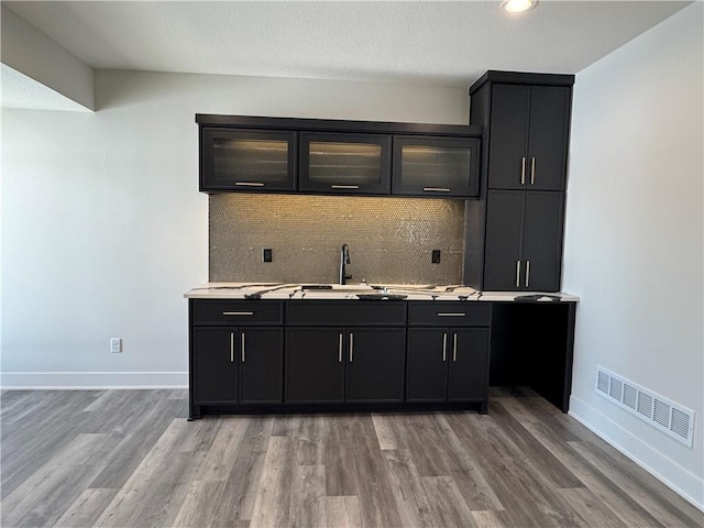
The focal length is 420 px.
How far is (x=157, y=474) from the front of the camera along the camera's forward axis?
89.7 inches

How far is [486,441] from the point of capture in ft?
8.89

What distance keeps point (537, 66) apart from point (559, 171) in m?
0.78

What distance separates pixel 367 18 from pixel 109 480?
288cm

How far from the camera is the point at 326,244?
356 centimetres

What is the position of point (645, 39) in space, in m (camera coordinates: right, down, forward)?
(1.75, -1.34, 2.53)

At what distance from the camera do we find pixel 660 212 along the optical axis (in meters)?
2.39

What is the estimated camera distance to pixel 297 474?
2.30 metres

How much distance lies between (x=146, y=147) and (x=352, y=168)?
1677mm

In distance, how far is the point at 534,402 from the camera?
3404 mm

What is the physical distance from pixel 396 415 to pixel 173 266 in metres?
2.13

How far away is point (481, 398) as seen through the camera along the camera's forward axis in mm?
3100

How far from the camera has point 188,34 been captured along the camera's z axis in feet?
8.80

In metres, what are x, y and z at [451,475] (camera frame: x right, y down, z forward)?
(0.54, 1.15, 2.31)

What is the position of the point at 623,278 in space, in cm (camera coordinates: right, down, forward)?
(171, 9, 267)

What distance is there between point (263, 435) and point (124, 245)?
6.30 ft

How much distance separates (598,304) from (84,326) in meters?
3.93

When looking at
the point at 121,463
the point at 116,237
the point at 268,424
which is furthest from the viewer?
the point at 116,237

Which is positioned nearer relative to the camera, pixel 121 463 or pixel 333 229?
pixel 121 463

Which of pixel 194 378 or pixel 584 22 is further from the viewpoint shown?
pixel 194 378

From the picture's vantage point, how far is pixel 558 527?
1917 millimetres

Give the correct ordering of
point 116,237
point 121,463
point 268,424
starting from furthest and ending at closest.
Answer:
point 116,237, point 268,424, point 121,463

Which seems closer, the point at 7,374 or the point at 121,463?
the point at 121,463
